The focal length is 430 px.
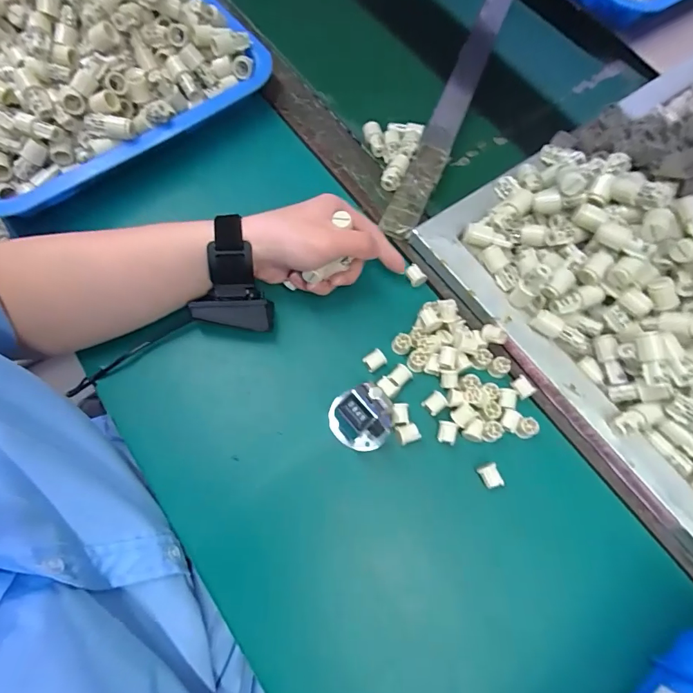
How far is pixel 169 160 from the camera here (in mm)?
508

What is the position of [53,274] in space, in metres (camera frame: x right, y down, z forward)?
(-0.241, -0.059, 0.351)

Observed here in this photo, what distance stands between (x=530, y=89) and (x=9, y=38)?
0.569m

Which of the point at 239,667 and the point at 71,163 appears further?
the point at 71,163

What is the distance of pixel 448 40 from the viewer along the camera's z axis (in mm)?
708

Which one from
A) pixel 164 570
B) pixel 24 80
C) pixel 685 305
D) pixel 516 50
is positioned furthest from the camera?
pixel 516 50

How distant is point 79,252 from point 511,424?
0.386m

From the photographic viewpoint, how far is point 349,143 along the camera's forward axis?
48.0cm

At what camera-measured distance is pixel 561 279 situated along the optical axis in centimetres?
35.8

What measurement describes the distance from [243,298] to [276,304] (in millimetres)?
41

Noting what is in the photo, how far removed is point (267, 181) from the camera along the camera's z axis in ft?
1.712

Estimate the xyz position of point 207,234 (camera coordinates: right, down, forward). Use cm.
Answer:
(-11.4, -9.2, 34.8)

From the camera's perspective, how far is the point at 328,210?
0.350m

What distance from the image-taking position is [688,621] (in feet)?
1.056

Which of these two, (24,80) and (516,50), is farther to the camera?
(516,50)

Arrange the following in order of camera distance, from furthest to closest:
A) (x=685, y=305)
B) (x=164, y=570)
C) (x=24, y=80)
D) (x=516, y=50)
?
(x=516, y=50)
(x=24, y=80)
(x=685, y=305)
(x=164, y=570)

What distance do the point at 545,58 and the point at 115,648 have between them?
0.757 meters

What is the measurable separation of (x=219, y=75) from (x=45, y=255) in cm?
26.6

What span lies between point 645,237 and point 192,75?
0.460 metres

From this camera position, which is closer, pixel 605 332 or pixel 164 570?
pixel 164 570

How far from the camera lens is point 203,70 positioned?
1.464 feet

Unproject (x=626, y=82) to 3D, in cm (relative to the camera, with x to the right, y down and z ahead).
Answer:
(35.5, -33.6, 54.2)

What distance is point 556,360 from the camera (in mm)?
370
